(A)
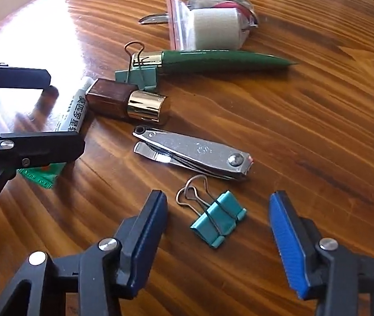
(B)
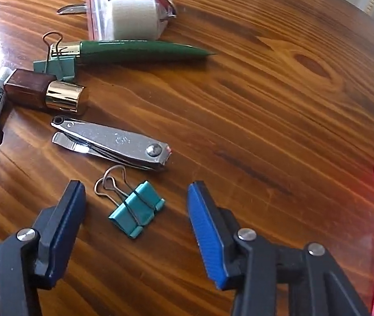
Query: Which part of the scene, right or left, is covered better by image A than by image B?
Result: left
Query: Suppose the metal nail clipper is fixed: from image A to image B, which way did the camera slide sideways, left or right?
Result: right
